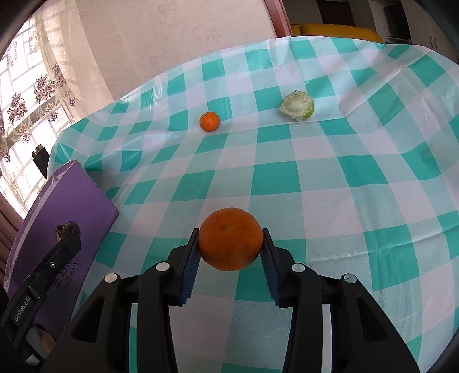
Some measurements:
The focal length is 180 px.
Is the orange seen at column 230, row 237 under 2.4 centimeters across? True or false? false
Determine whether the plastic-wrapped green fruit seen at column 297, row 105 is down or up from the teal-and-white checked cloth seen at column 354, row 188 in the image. up
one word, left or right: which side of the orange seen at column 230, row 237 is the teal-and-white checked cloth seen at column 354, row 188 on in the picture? right
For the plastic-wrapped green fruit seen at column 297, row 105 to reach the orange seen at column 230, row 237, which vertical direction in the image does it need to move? down
